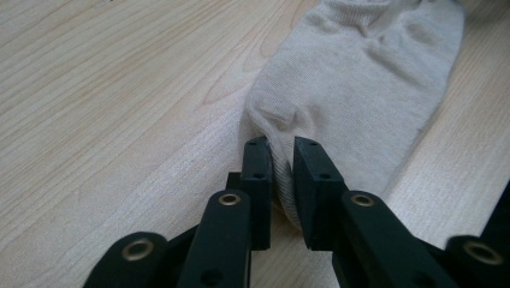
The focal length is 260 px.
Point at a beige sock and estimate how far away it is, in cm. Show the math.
Location: (349, 88)
Endpoints: (280, 51), (415, 139)
Span in the image = sqrt((415 - 280)^2 + (139 - 51)^2) = 161 px
True span: about 7.9 cm
Distance from the camera = focal length * true span / span in the image = 260 * 7.9 / 161 = 12.8 cm
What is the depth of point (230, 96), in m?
0.146
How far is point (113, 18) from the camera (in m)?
0.169
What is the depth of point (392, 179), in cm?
11.4
